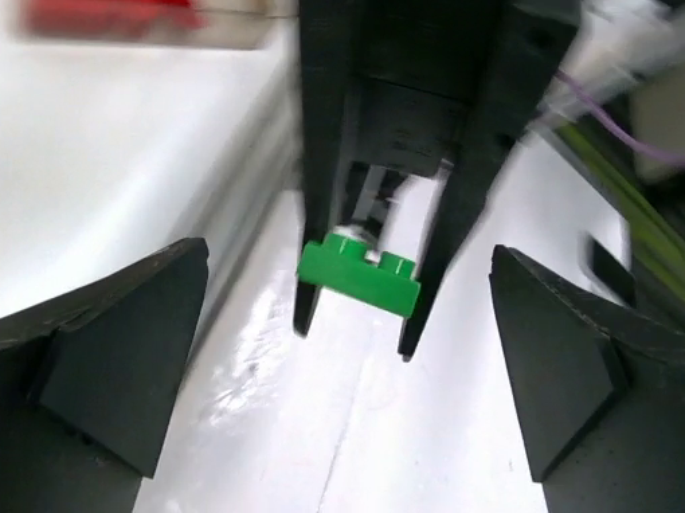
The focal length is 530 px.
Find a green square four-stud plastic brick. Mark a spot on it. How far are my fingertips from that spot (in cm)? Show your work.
Where the fingertips would meet: at (345, 254), depth ≈ 14.9 cm
Green square four-stud plastic brick: at (335, 265), depth ≈ 16.7 cm
Ahead = object depth − fingertip depth = 16.7 − 14.9 = 1.8 cm
Right of the fingertips ≈ -0.4 cm
Down from the fingertips ≈ 0.5 cm
Straight-line distance = √(ahead² + right² + down²) = √(1.8² + (-0.4)² + 0.5²) = 1.9 cm
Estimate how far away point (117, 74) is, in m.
0.455
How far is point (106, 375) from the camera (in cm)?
9.4
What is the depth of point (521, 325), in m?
0.118
